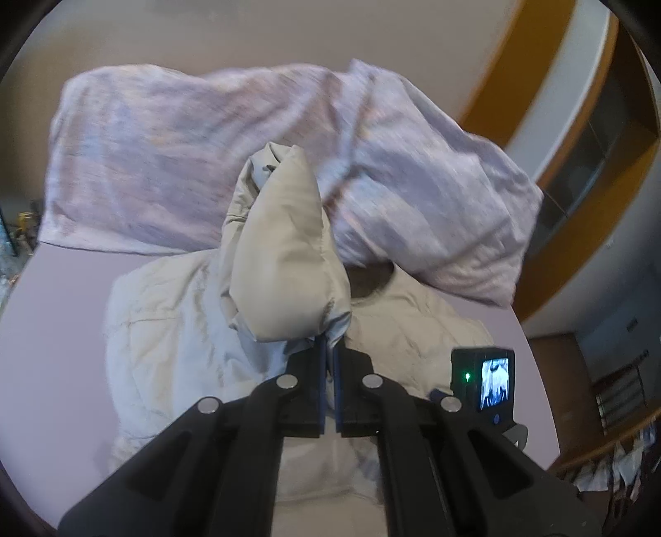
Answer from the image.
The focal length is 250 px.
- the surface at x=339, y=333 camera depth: 11 cm.
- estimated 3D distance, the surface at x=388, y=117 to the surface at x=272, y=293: 38 cm.
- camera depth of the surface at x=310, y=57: 31 cm.
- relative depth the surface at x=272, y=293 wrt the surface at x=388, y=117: -25 cm.
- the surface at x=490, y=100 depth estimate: 37 cm.
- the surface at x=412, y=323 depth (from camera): 41 cm.
